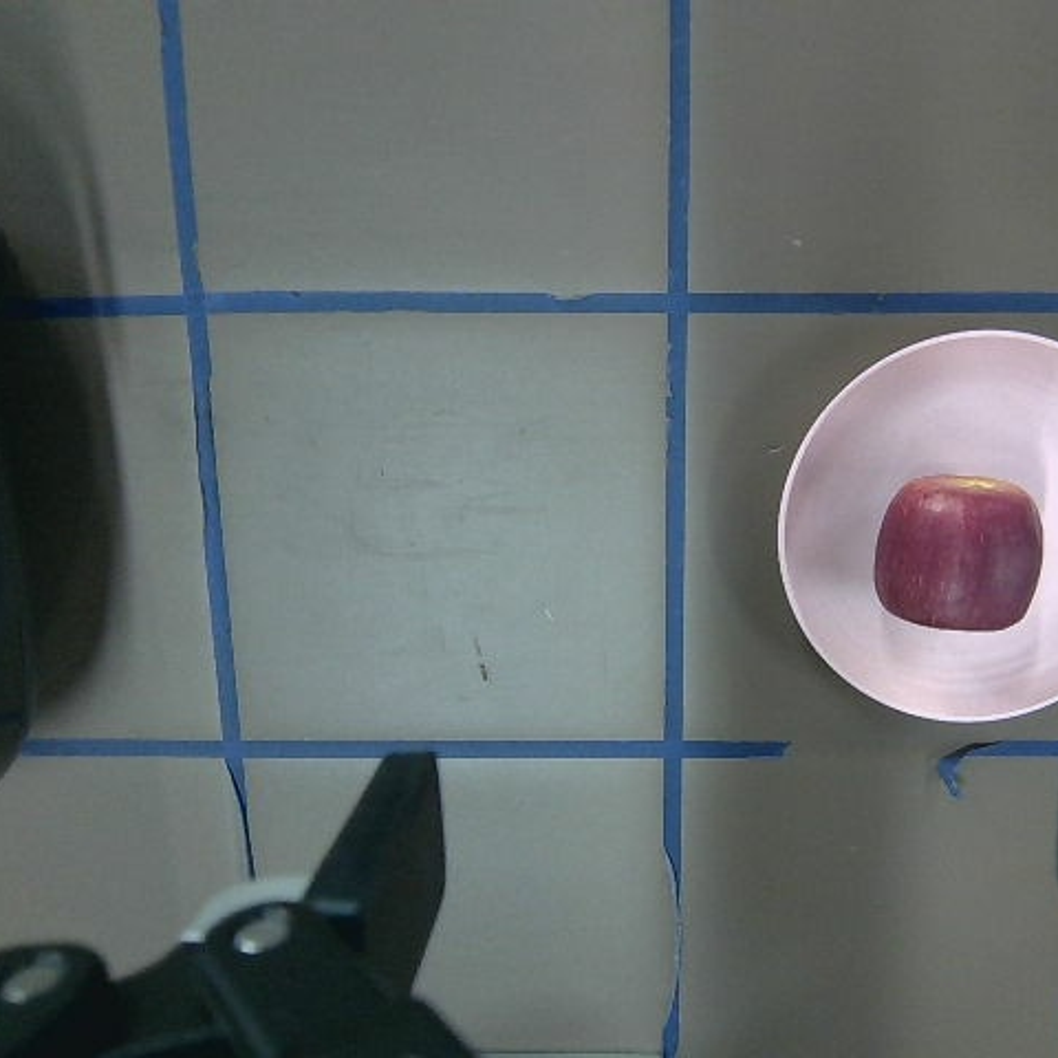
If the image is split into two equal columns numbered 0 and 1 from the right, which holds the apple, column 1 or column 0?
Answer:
column 0
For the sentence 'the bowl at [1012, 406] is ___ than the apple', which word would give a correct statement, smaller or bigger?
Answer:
bigger
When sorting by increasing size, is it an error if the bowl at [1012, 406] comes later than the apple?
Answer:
no
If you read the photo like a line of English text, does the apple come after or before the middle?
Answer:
after
